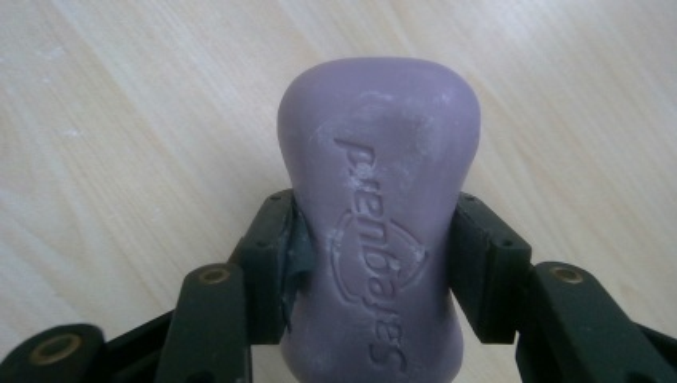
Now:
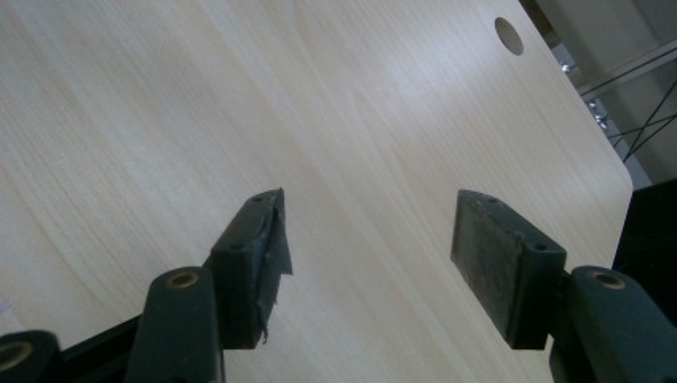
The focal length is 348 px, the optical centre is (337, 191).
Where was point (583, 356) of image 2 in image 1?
on the gripper
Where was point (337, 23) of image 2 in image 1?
out of view
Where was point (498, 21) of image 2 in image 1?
out of view
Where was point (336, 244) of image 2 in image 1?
hidden
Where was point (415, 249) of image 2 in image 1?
hidden
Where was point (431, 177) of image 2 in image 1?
[568, 174]
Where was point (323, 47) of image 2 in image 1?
[425, 21]
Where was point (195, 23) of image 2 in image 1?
[276, 24]
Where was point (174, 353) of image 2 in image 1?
on the gripper
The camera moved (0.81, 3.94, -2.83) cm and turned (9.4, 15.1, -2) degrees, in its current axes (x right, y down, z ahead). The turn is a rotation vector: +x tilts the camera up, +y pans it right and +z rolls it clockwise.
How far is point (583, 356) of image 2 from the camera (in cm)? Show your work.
Match in image 1: it moves with the camera, so can't triangulate
Estimated depth ≈ 6.2 cm
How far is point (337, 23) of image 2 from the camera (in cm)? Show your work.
Match in image 1: out of view, so can't triangulate
Estimated depth ≈ 25.2 cm
